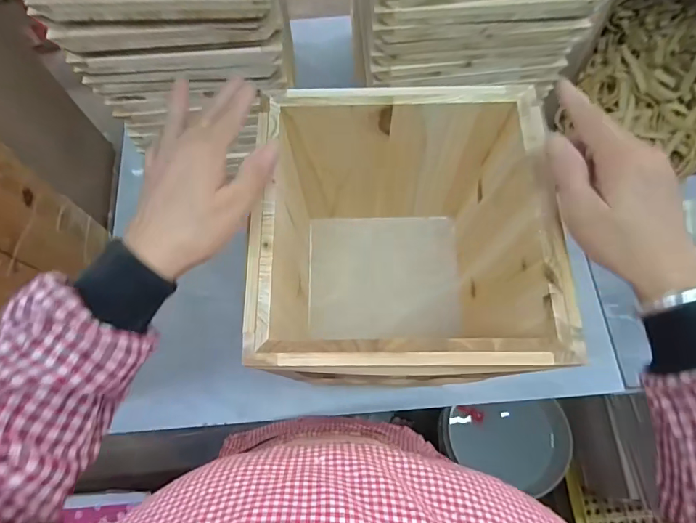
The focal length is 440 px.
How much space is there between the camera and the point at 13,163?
532 mm

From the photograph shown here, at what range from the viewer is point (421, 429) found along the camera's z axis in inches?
49.93

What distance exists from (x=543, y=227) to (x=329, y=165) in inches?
8.77

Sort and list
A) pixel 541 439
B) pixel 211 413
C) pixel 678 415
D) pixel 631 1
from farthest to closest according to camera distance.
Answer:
pixel 541 439, pixel 631 1, pixel 211 413, pixel 678 415

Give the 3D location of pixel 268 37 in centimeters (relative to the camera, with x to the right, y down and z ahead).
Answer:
(-8.5, -23.9, 46.9)

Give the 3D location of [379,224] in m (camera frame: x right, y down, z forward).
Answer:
(0.040, -0.047, 0.560)

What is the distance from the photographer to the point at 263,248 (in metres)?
0.34

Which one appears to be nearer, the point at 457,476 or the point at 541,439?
the point at 457,476

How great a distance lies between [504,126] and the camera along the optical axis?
407mm

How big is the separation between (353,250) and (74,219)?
1.407 ft

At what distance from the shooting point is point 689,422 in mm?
281

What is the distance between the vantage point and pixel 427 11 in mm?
464

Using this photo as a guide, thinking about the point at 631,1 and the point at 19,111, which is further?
the point at 631,1

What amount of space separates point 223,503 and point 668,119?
2.792 ft

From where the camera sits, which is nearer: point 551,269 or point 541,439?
point 551,269

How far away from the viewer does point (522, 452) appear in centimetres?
106.4

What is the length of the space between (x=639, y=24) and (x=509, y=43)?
1.298 ft

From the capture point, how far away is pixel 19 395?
0.802 feet

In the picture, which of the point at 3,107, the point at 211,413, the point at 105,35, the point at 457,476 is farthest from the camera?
the point at 211,413

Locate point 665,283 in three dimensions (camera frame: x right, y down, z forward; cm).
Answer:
(20.7, 1.5, 29.2)

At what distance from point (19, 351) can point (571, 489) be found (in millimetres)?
1087

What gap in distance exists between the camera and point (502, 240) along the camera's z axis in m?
0.41

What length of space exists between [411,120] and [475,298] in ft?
0.66
